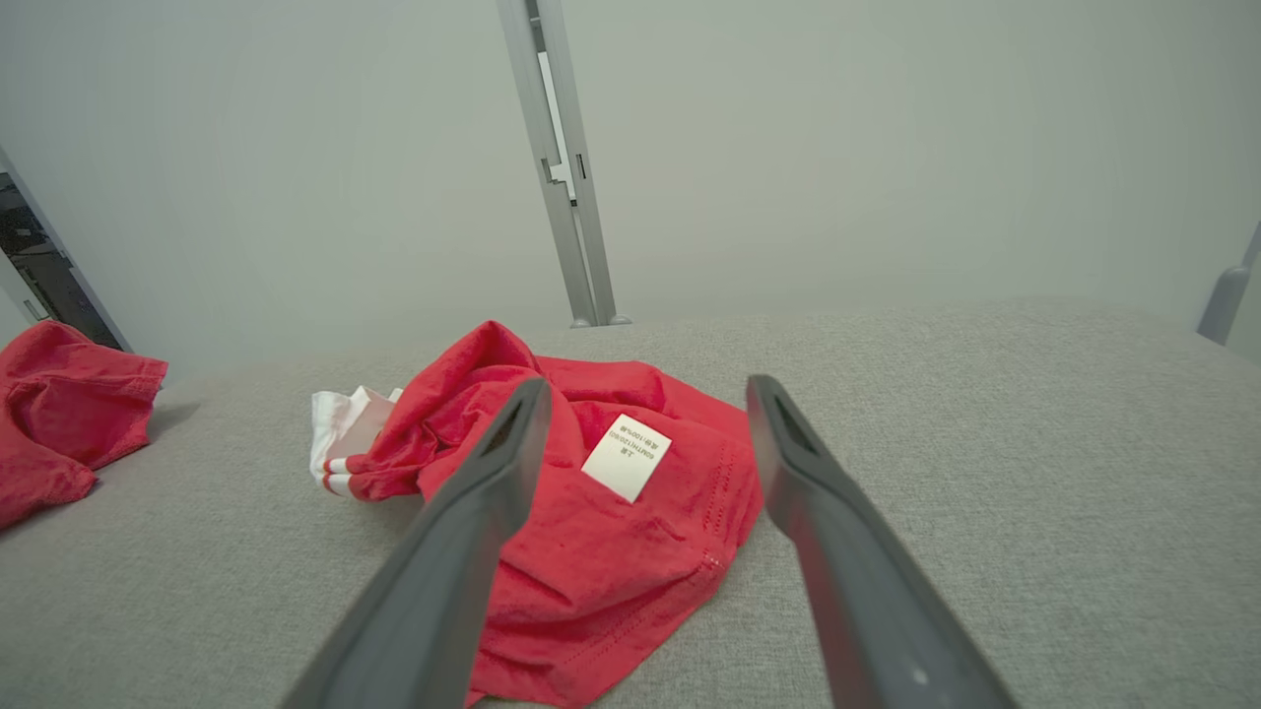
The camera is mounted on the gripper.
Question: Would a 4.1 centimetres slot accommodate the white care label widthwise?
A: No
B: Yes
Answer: B

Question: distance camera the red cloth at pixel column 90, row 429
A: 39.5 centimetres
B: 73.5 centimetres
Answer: A

